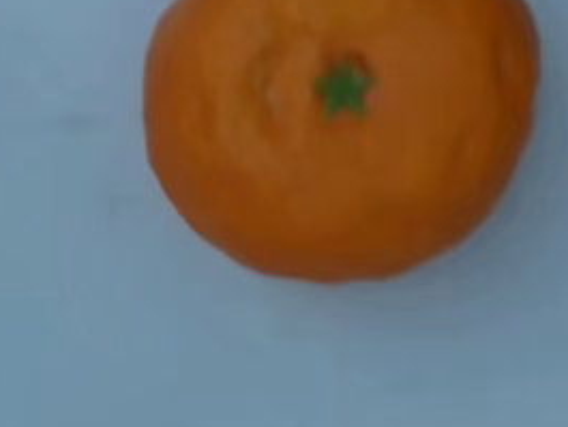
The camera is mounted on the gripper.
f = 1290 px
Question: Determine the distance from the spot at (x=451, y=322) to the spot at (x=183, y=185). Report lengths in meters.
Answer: The distance of the spot at (x=451, y=322) from the spot at (x=183, y=185) is about 0.086 m.

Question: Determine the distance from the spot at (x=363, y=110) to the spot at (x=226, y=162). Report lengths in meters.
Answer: The distance of the spot at (x=363, y=110) from the spot at (x=226, y=162) is about 0.025 m.

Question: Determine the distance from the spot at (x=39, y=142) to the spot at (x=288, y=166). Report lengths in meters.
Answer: The distance of the spot at (x=39, y=142) from the spot at (x=288, y=166) is about 0.078 m.

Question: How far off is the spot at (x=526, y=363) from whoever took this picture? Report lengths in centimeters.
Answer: The spot at (x=526, y=363) is at a depth of 29.1 cm.

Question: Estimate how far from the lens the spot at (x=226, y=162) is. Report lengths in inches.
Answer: The distance between the lens and the spot at (x=226, y=162) is 8.8 in.

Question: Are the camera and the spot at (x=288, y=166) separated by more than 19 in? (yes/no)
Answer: no

